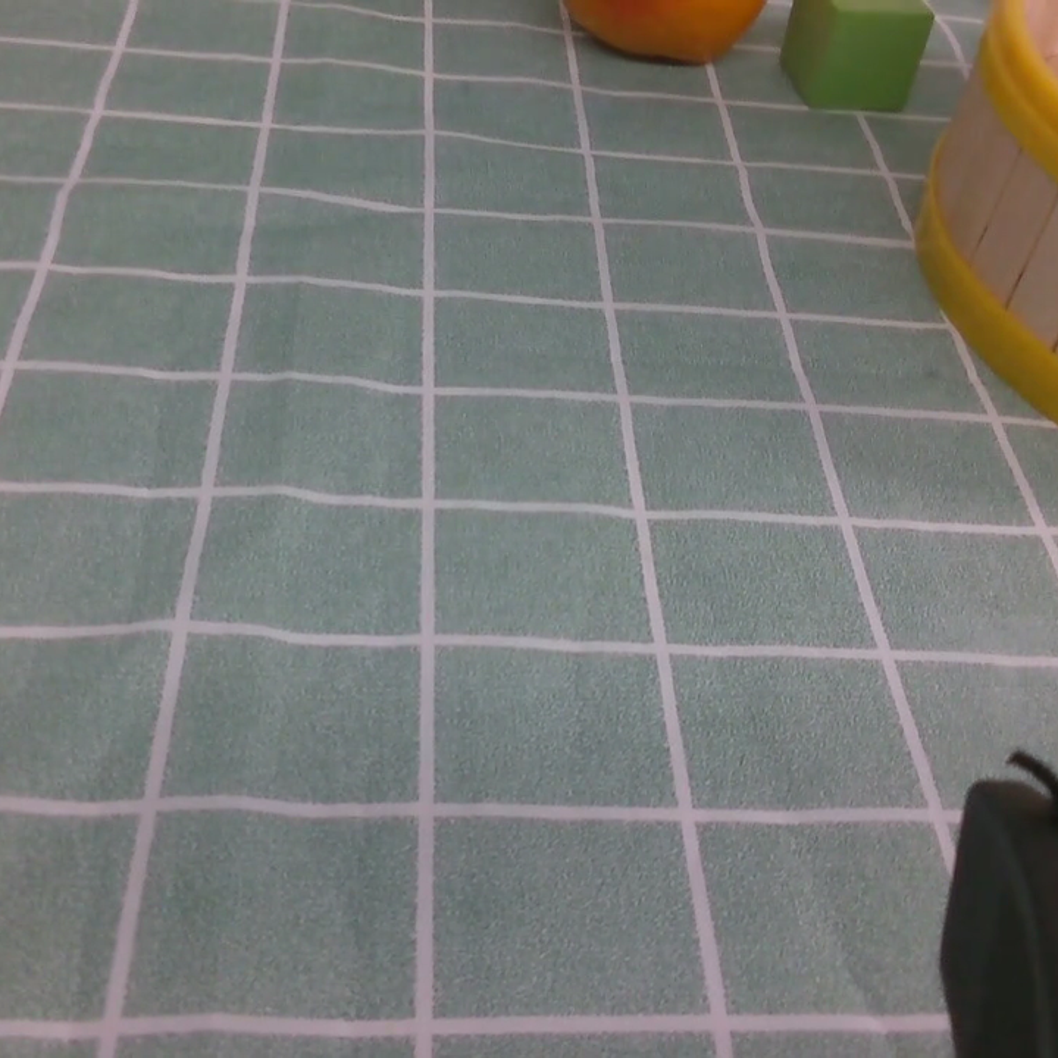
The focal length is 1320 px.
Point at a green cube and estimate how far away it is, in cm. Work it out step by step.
Pixel: (842, 78)
Edge pixels: (781, 55), (922, 55)
Size in pixels = 922 - 781 = 141 px
Physical size ≈ 4.6 cm
Depth = focal length · physical size / size in pixels = 1320 · 4.6 / 141 = 43.1 cm
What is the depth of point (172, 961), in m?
0.21
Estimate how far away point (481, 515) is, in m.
0.29
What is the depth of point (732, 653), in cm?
27.1
